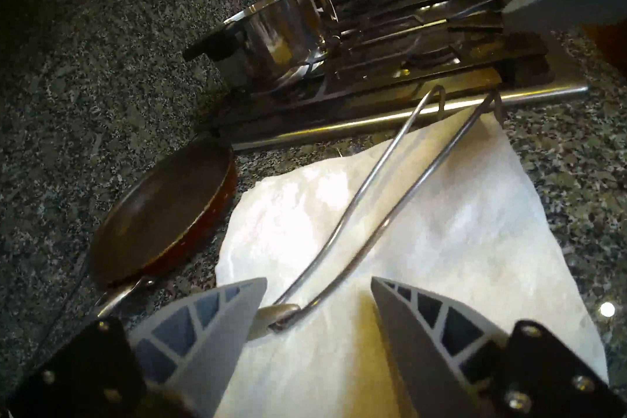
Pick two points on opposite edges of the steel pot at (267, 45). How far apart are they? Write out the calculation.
Actual size ≈ 17.8 cm
Edges: (221, 73), (332, 6)
Size in pixels = √((332 - 221)² + (73 - 6)²) = 130 px
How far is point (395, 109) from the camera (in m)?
0.285
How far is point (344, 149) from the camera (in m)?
0.291
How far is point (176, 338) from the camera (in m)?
0.078
